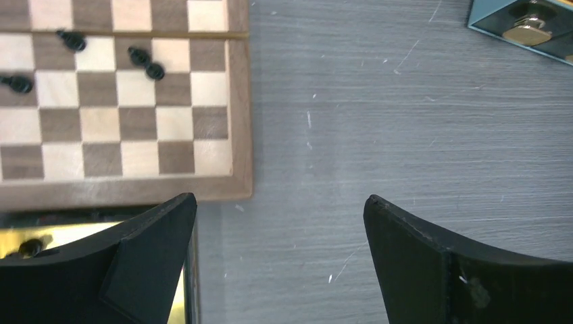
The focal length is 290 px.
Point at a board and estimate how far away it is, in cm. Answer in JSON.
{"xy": [118, 138], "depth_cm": 25.0}
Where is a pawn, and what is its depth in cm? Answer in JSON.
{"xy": [74, 40], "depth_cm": 23.4}
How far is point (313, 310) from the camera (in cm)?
31.3
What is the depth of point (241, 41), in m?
0.261
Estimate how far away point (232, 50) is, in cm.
26.0
